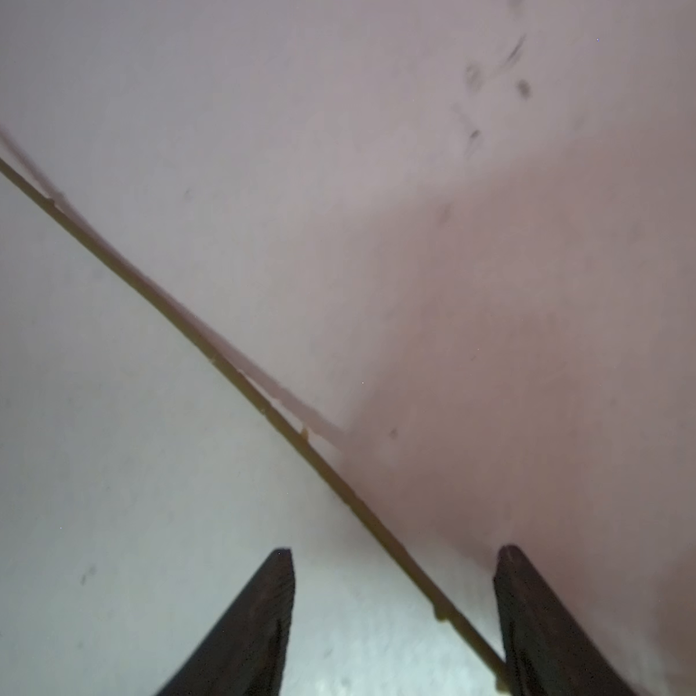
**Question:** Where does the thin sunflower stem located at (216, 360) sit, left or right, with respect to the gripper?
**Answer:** Left

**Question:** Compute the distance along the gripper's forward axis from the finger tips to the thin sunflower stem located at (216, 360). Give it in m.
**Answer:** ~0.058m

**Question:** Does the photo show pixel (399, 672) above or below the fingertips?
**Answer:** Below

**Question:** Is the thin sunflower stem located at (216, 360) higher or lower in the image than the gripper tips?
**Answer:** Higher

